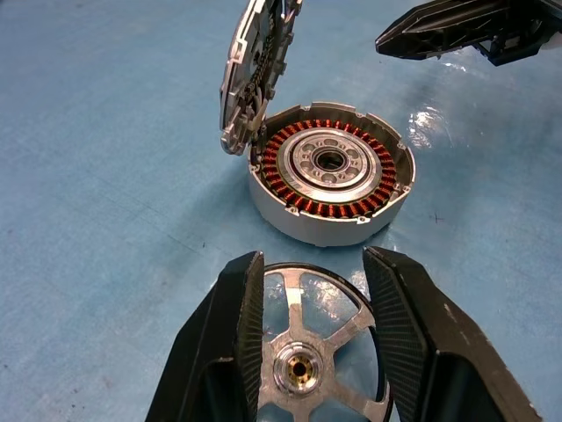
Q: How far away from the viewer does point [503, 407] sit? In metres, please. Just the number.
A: 0.053
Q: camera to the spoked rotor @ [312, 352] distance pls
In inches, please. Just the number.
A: 5.5
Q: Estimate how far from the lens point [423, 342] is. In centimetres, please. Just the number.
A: 6.2
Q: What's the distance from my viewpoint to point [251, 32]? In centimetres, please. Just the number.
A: 12.8
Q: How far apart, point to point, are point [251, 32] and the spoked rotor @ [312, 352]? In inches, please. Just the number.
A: 5.0
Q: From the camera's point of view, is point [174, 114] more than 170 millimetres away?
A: Yes
